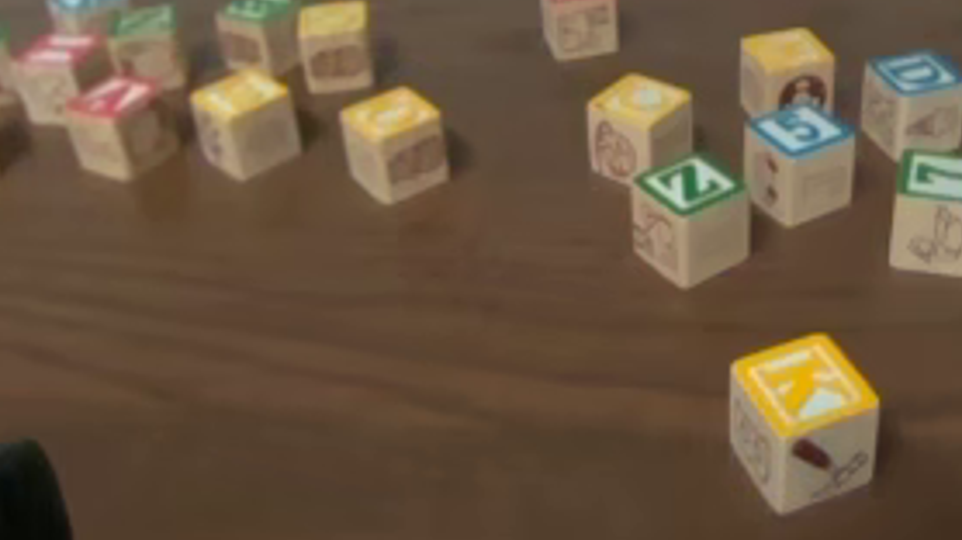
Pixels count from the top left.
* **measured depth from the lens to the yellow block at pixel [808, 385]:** 29.9 cm
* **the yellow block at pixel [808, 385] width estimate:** 2.9 cm
